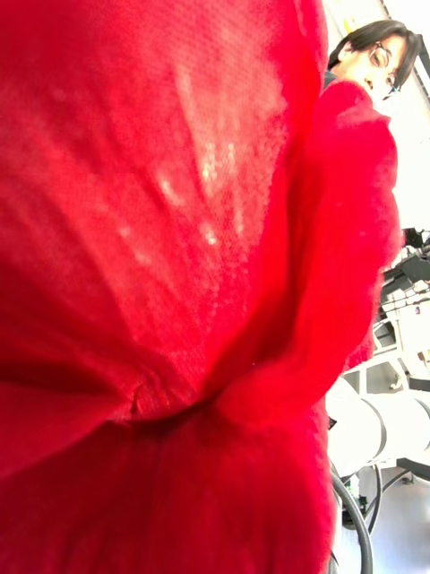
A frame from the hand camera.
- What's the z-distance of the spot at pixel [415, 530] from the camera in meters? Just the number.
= 2.80
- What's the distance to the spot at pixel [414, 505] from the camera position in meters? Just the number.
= 2.98
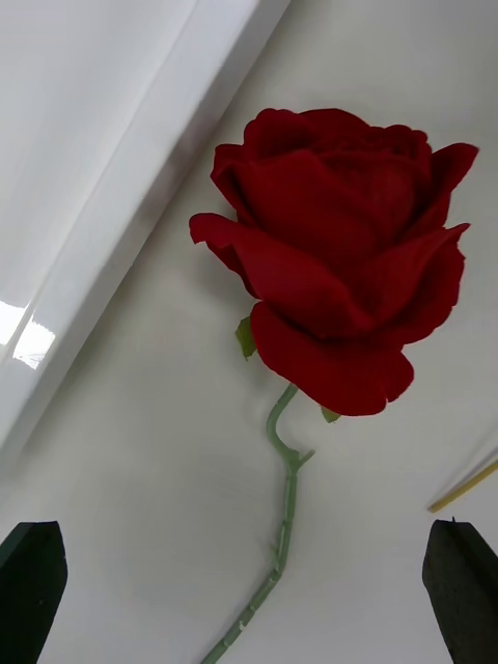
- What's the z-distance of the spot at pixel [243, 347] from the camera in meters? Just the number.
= 0.18
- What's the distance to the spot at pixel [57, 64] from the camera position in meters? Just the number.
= 0.13
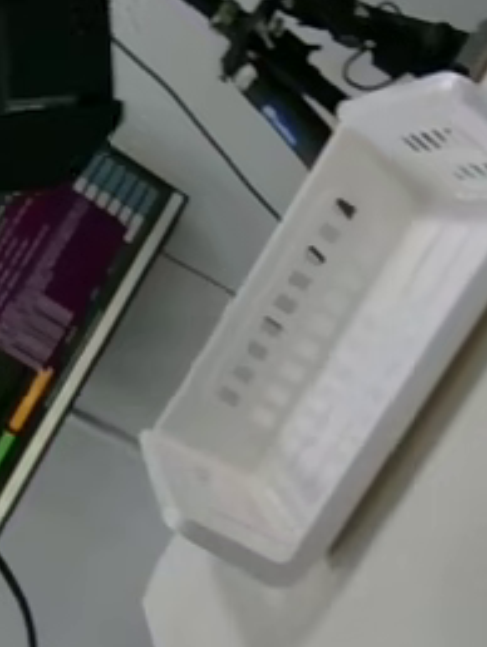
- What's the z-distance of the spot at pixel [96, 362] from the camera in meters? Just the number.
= 2.20
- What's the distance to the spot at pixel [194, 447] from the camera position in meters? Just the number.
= 0.92
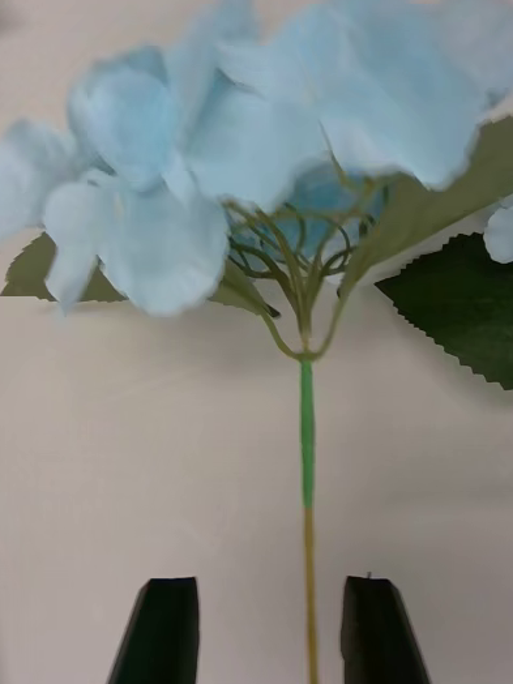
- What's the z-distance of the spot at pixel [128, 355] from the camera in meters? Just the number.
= 0.24
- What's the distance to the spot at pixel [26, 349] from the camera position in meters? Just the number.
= 0.24
